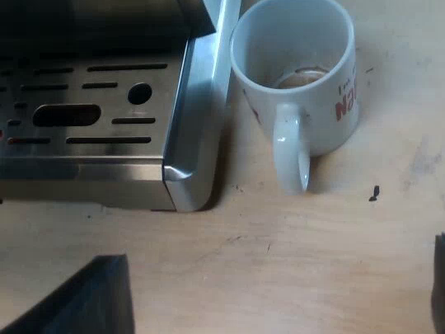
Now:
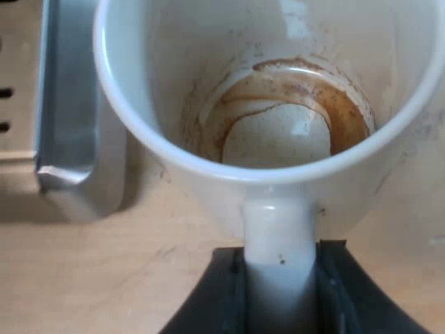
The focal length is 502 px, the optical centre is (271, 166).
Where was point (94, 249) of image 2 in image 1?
[186, 234]
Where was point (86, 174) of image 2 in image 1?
[190, 174]
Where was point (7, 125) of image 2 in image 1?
[149, 139]
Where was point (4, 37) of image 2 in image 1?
[151, 90]
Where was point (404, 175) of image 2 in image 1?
[407, 197]
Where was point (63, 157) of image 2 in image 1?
[177, 161]
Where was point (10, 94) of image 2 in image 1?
[151, 122]
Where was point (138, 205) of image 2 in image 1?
[219, 206]
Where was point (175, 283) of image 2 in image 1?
[238, 261]
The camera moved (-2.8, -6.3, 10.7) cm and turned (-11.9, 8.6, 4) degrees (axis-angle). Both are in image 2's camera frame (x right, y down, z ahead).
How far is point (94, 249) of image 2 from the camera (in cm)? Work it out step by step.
Same point in image 1: (186, 234)
Lens distortion: small
Without the rotation = (186, 234) rotated by (11.9, -8.6, -4) degrees = (108, 138)
Shift in y = 138 − 249 = -111 px
Pixels from centre = 138 − 166 = -28 px
Depth = (focal length × move down − pixels from centre × move ahead) ÷ shift = (502 × (-6.3) − (-28) × 10.7) ÷ (-111) = (-3162.6 − (-299.6)) ÷ (-111) = -2863 ÷ (-111) = 25.8 cm
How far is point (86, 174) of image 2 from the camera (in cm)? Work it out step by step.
Same point in image 1: (190, 174)
Lens distortion: small
Without the rotation = (190, 174) rotated by (11.9, -8.6, -4) degrees = (105, 76)
Shift in y = 76 − 174 = -98 px
Pixels from centre = 76 − 166 = -90 px
Depth = (focal length × move down − pixels from centre × move ahead) ÷ shift = (502 × (-6.3) − (-90) × 10.7) ÷ (-98) = (-3162.6 − (-963)) ÷ (-98) = -2199.6 ÷ (-98) = 22.4 cm
